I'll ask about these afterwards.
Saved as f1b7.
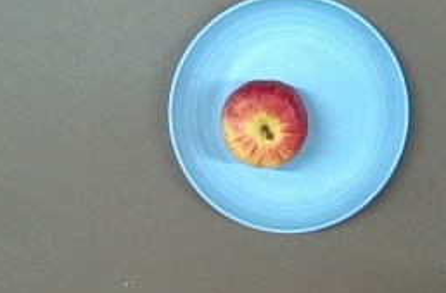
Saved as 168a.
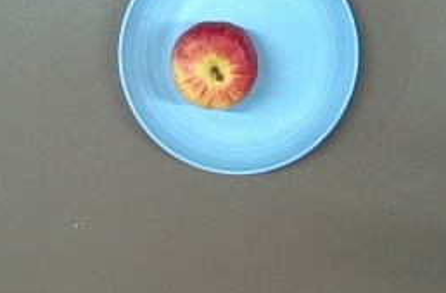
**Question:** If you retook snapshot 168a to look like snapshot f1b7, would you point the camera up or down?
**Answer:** up

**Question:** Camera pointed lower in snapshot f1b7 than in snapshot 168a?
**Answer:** no

